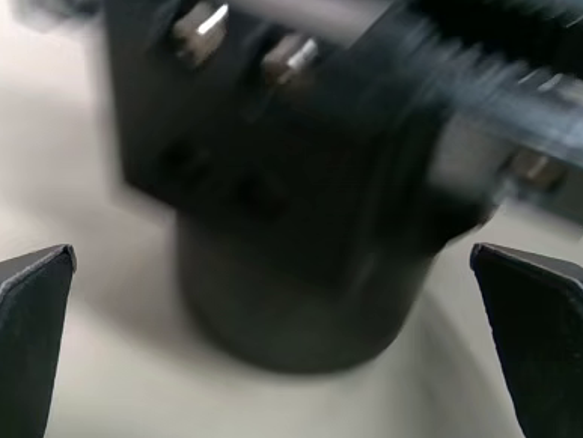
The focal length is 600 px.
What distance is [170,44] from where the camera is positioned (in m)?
0.063

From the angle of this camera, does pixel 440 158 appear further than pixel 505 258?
No

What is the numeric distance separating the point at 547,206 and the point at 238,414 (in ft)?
0.188

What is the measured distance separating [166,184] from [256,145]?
16 mm

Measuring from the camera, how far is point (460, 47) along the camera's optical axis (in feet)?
0.253

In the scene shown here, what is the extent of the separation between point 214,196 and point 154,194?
0.011m

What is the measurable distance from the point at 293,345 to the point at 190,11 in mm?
56

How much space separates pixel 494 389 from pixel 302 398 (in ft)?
0.109

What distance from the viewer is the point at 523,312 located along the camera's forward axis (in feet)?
0.293

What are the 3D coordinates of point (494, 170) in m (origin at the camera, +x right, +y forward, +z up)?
(0.021, 0.064, 0.005)

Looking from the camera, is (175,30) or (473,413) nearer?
(175,30)

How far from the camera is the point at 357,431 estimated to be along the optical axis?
0.096 meters

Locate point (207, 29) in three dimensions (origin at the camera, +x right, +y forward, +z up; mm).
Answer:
(-9, 62, 20)

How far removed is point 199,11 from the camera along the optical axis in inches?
2.47

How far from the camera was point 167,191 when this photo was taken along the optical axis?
0.243 ft

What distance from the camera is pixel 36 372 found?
2.96 inches

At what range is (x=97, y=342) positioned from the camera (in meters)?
0.099

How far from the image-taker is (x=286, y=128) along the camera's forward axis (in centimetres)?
6.1

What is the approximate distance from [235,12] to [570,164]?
0.037m

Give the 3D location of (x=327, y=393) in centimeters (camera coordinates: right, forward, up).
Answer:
(0.6, 10.1, -2.9)

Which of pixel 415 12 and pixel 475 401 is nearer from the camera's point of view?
pixel 415 12
